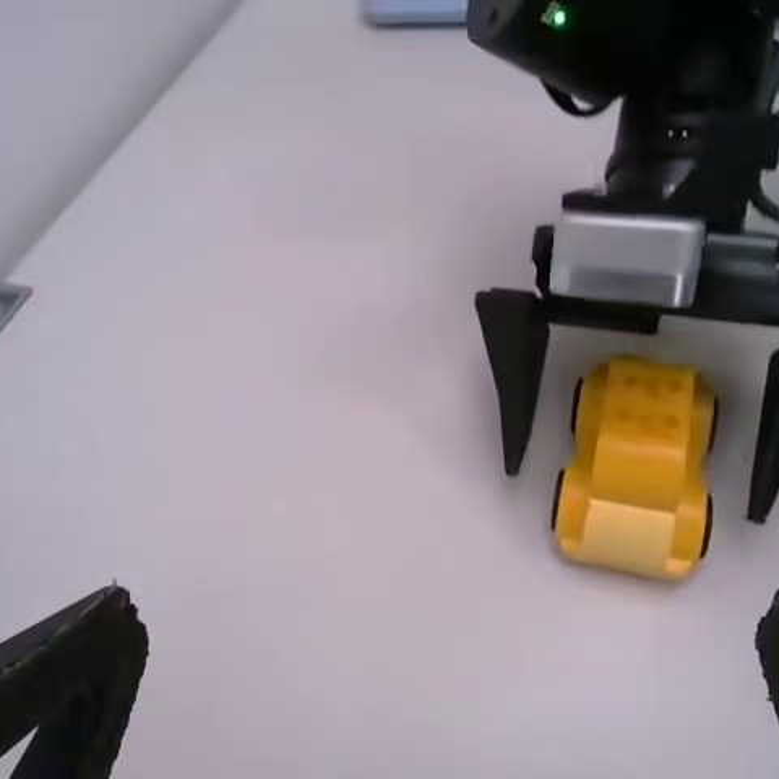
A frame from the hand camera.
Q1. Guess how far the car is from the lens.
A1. The depth at the car is 9.4 inches.

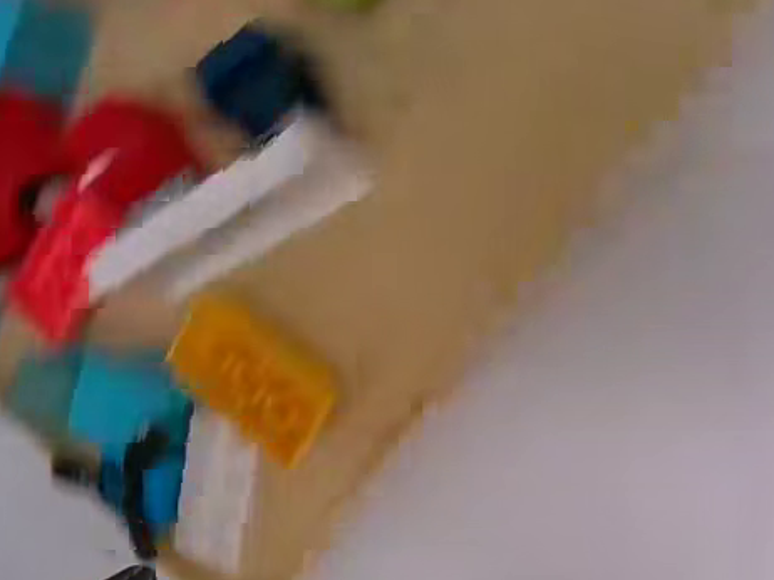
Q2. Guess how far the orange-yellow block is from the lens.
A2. The depth at the orange-yellow block is 9.7 inches.

